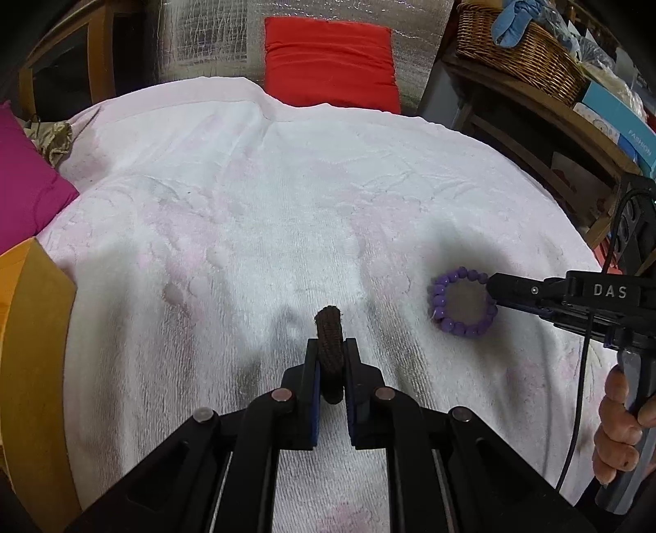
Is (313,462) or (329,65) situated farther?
(329,65)

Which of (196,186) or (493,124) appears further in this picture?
(493,124)

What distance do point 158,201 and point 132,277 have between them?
87mm

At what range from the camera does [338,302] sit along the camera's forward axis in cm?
16.0

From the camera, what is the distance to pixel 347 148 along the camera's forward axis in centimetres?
30.3

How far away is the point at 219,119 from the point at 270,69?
0.366 m

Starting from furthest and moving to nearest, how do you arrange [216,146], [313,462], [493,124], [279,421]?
[493,124], [216,146], [313,462], [279,421]

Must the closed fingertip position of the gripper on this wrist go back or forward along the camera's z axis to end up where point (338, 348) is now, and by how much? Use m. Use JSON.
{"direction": "back", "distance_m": 0.026}

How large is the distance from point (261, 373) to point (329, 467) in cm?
6.3

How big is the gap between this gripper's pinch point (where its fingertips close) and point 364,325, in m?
0.033

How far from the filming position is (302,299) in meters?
0.159

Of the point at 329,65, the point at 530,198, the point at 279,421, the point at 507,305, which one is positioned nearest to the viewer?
the point at 279,421

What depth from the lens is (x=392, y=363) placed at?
0.460 ft

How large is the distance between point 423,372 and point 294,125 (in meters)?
0.388

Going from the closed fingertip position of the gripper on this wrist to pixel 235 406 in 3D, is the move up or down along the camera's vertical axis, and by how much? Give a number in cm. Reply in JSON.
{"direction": "down", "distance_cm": 3.0}

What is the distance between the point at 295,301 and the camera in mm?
158

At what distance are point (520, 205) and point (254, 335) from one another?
42.8 cm

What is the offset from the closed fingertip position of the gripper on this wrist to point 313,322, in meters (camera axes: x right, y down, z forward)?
(-0.008, -0.010, 0.020)

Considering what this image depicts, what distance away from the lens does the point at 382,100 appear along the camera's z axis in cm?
57.1

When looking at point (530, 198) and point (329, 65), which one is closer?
point (530, 198)

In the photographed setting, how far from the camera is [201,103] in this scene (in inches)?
11.81

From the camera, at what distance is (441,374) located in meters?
0.137

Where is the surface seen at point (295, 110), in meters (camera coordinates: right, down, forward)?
(-0.063, -0.337, 0.411)

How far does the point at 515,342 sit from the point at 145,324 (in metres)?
0.267

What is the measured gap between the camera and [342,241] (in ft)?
0.616

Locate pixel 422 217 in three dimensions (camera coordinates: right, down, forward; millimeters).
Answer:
(88, -59, 216)

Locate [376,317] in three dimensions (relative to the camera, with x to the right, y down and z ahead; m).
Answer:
(0.031, 0.023, 0.156)
